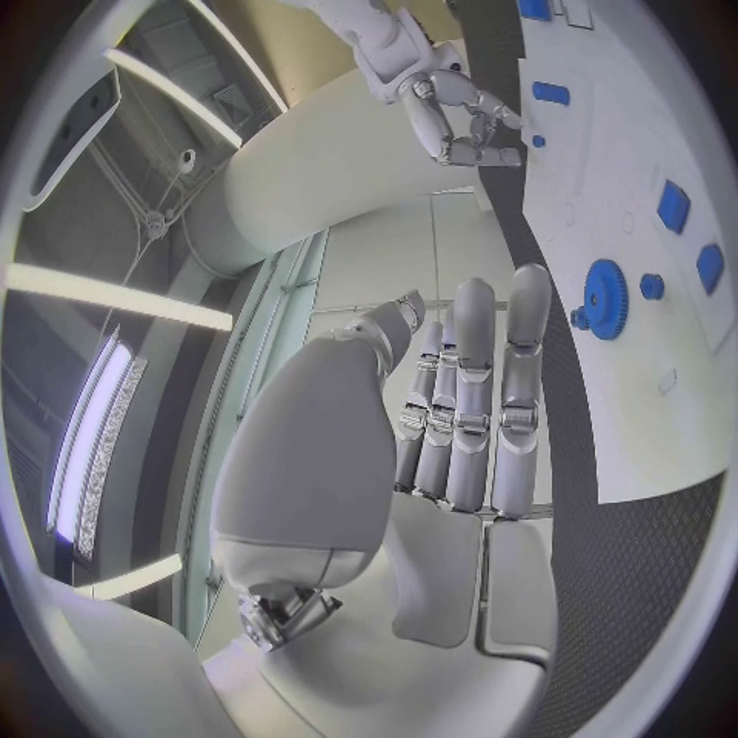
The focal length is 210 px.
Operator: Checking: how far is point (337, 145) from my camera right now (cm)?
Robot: Roughly 85 cm from the viewpoint.
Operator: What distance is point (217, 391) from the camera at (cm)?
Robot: It's 147 cm away.
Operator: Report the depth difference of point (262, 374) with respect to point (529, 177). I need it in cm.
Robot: Point (262, 374) is 158 cm farther back.
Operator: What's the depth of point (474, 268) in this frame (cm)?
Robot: It's about 114 cm away.
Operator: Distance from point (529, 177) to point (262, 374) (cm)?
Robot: I get 204 cm.
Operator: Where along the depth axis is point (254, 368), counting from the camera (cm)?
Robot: I'd say 182 cm.
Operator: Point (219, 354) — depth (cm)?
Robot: Roughly 149 cm from the viewpoint.
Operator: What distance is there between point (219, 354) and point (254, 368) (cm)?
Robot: Somewhere around 38 cm.
